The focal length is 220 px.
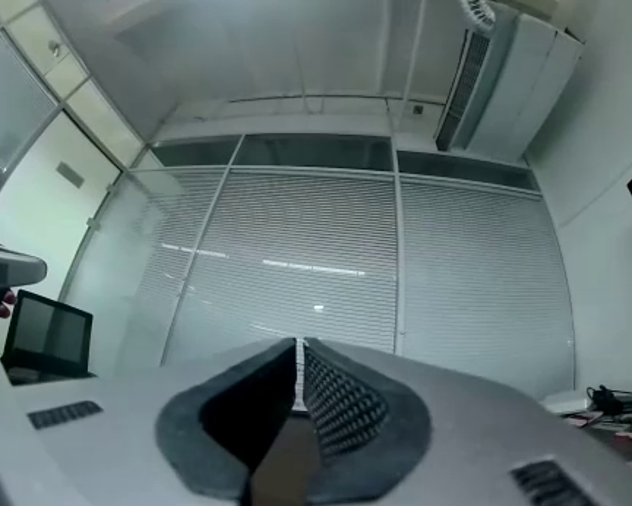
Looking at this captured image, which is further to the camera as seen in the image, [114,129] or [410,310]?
[114,129]

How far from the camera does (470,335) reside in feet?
3.54

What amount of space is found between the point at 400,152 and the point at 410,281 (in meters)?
1.02

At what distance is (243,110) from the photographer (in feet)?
6.41

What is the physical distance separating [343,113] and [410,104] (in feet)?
2.12

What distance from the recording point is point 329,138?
1691 millimetres

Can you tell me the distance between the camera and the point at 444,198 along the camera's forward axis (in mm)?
1398

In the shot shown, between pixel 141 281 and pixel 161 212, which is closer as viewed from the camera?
pixel 141 281

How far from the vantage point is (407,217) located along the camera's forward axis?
1.37 m

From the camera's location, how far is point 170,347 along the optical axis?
113.5 cm

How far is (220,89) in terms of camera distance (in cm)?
196.7

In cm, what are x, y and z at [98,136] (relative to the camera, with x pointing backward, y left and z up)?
(-135.3, 206.4, 106.8)

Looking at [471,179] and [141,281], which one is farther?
[471,179]

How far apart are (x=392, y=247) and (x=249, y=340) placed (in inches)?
38.37

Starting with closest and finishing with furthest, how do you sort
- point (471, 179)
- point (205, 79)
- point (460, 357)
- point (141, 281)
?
point (460, 357)
point (141, 281)
point (471, 179)
point (205, 79)

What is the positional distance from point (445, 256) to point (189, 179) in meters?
2.00

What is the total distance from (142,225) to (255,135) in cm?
125.7

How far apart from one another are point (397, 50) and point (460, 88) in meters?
0.76

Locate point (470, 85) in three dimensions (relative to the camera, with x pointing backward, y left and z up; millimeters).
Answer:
(-1077, -1060, 1070)

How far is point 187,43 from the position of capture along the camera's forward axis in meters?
1.39

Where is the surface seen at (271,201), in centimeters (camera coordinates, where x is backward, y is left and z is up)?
(-147.8, 30.8, 35.9)

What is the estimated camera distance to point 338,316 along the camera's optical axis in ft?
3.87

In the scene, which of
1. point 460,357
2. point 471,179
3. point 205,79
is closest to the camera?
point 460,357
